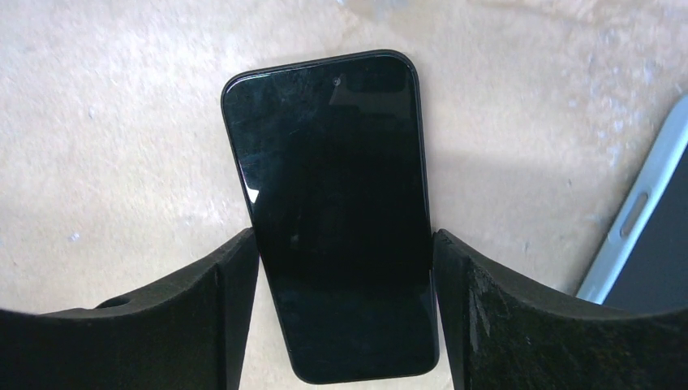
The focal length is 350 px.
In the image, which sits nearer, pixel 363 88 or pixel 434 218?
pixel 363 88

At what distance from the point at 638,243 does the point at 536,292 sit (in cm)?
8.7

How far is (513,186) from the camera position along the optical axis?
0.471ft

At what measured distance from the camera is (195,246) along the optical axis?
0.511 ft

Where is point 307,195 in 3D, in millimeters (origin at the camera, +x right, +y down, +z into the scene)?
(-17, -2, 138)

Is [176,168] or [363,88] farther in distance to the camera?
[176,168]

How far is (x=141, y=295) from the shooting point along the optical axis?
0.264 ft

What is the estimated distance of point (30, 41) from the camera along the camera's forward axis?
0.128m

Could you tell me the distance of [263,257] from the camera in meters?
0.148

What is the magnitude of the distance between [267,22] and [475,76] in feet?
0.257

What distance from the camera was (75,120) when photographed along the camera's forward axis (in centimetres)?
13.8

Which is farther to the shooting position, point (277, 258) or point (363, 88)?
point (277, 258)

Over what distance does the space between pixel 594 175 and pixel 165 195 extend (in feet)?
0.582

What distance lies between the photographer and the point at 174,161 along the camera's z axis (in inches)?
5.62

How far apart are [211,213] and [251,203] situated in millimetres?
23

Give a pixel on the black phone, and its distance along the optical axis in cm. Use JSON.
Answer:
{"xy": [333, 179], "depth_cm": 13.5}

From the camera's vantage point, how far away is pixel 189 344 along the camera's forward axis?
82 mm

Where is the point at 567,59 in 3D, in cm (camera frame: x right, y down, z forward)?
(7.9, -5.1, 12.7)
